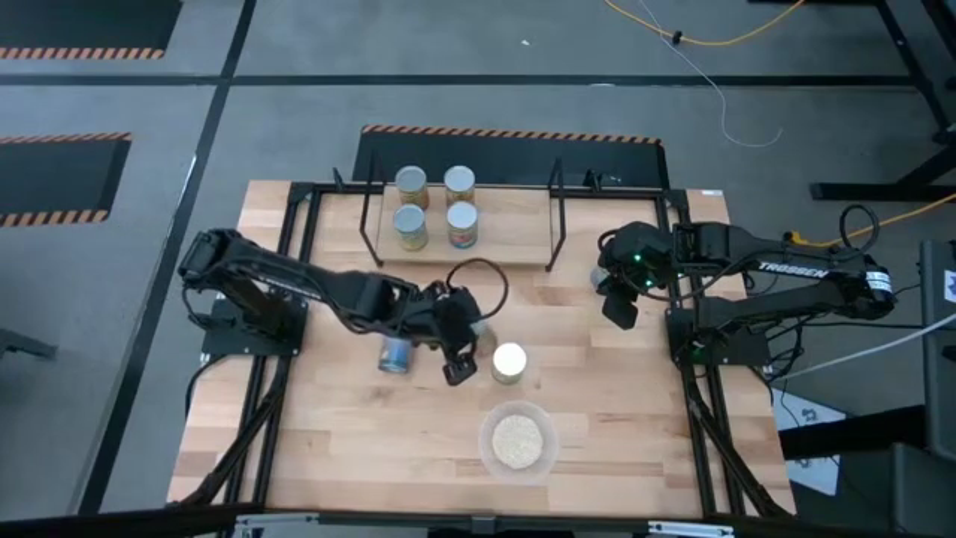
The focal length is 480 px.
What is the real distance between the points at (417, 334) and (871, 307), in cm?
65.9
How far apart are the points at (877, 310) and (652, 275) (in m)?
0.316
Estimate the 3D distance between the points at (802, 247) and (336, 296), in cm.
66.6
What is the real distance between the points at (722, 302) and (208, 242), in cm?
88.9
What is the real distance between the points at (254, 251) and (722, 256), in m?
0.653
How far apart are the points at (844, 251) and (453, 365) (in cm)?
59.4
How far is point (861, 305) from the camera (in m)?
0.692
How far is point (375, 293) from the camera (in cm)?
65.8
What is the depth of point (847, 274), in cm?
66.4
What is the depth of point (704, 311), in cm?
92.2
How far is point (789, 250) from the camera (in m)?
0.685
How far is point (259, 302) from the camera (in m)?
0.858
